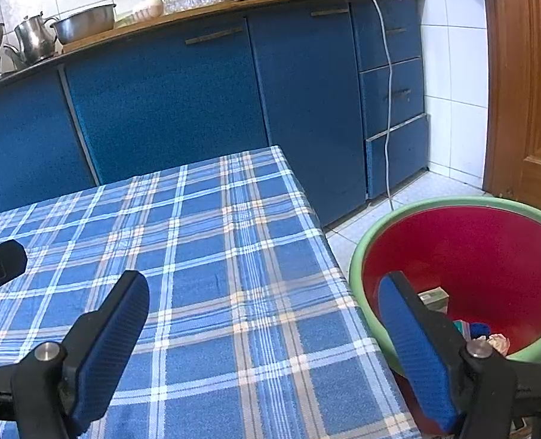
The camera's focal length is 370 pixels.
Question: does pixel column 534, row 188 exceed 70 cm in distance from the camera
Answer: yes

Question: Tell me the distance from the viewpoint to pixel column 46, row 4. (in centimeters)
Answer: 89.4 cm

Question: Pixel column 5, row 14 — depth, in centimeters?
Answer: 82.3 cm

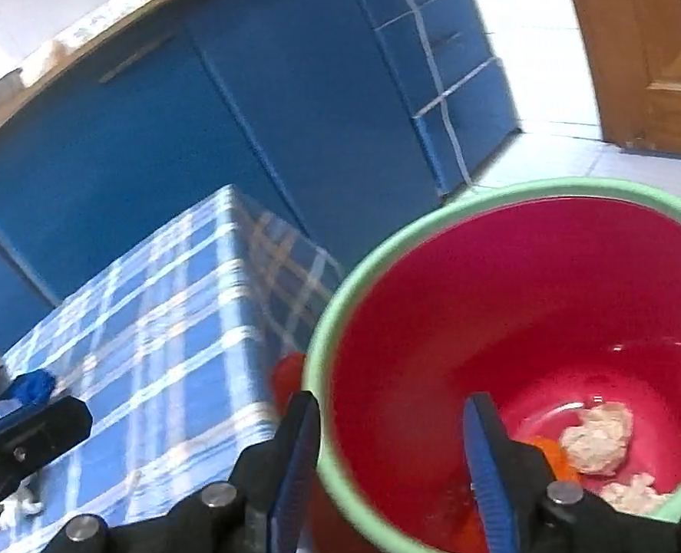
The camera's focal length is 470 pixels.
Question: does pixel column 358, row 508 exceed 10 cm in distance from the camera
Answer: yes

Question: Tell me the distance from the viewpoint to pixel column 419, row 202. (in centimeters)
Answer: 118.3 cm

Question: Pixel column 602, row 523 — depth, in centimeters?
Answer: 6.2 cm

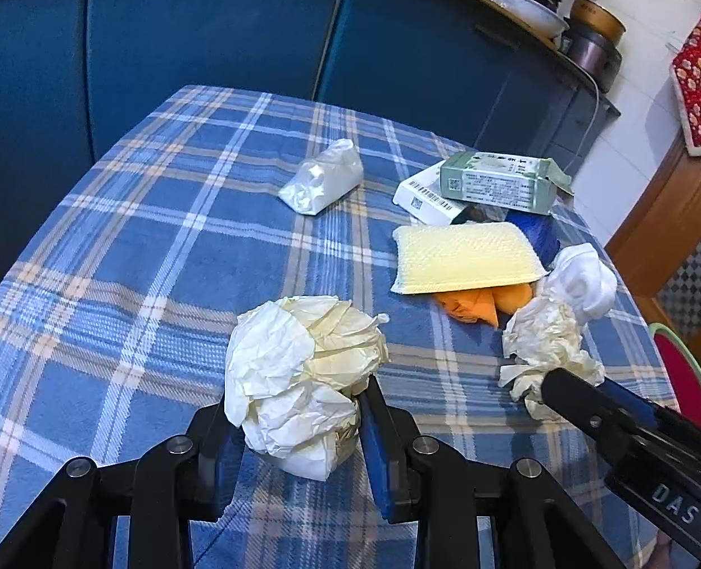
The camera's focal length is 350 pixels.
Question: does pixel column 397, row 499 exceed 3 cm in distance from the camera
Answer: yes

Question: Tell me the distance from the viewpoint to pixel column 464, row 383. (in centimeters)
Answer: 17.1 cm

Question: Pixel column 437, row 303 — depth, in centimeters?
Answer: 20.6 cm

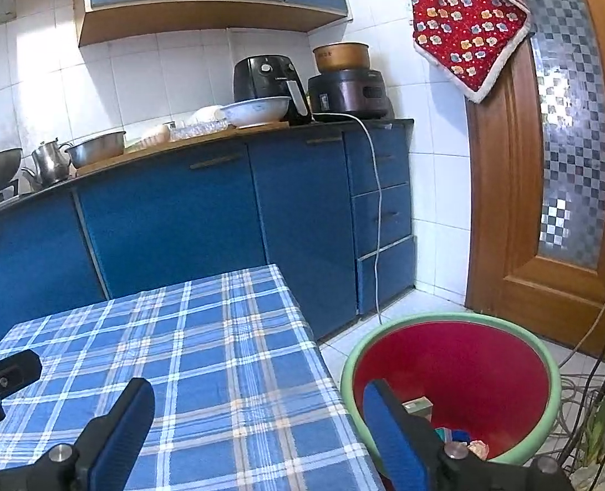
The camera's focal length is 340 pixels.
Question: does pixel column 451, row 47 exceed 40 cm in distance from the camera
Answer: yes

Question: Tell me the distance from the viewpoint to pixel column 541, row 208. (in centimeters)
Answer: 97.3 cm

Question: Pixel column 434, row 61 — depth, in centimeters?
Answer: 97.1 cm

